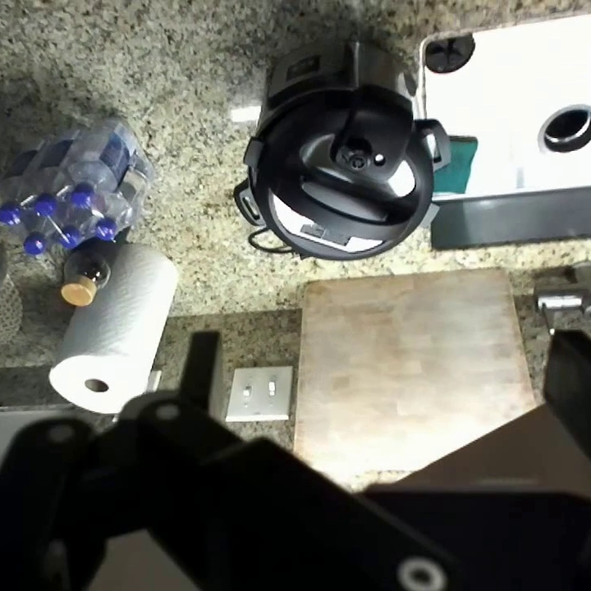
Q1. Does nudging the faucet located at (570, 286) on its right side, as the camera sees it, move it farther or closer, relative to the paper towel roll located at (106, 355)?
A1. closer

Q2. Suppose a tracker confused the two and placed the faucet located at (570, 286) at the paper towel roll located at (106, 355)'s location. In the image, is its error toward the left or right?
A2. left

